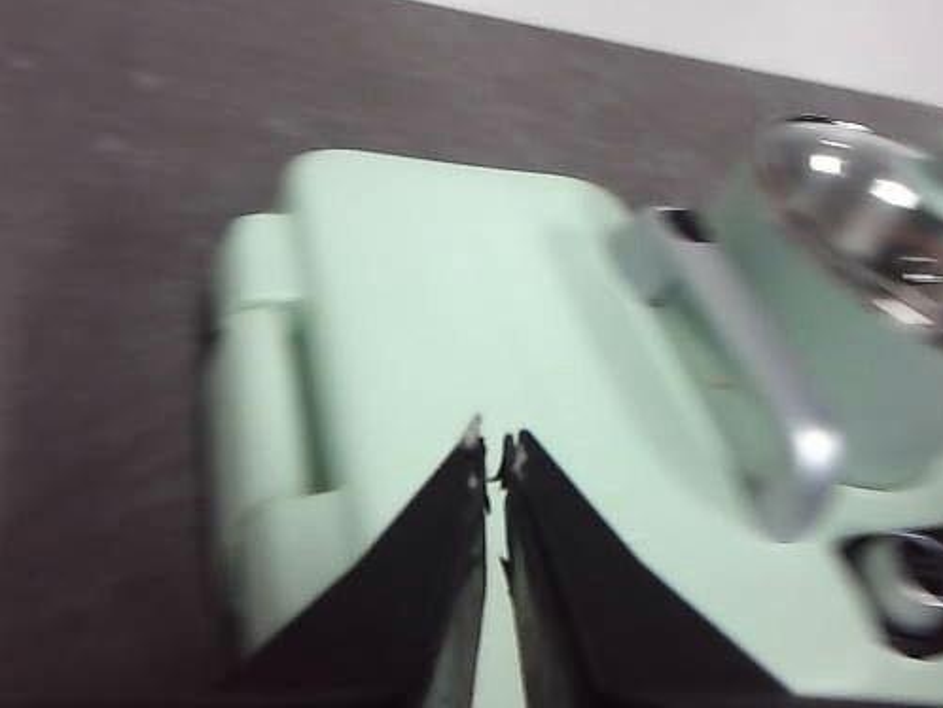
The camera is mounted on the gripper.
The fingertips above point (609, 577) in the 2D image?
yes
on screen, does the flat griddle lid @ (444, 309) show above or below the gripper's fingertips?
above
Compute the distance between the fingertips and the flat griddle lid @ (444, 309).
19.0 cm
